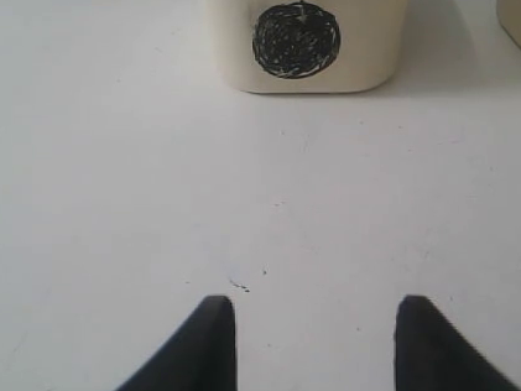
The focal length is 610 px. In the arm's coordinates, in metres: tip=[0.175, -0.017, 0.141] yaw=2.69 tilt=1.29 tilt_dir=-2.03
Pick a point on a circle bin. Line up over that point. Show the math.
Circle bin: at (300, 37)
Going straight down, the gripper lands: below the picture
Gap right in the picture ≈ -0.006 m
Gap up in the picture ≈ 0.354 m
Picture right, in the arm's axes = (cos(yaw), sin(yaw)) = (cos(2.69), sin(2.69)) = (-0.900, 0.436)
Picture up, in the arm's axes = (-sin(yaw), cos(yaw)) = (-0.436, -0.900)
Move = gap right × picture right + gap up × picture up = -0.006 × (-0.900, 0.436) + 0.354 × (-0.436, -0.900) = (-0.149, -0.321) m
Target = tip + move = (0.175, -0.017) + (-0.149, -0.321) = (0.026, -0.338) m
Distance to move = √((-0.149)² + (-0.321)²) = 0.354 m
Lined up already (within 0.02 m)? 0.354 ≥ 0.02, so no
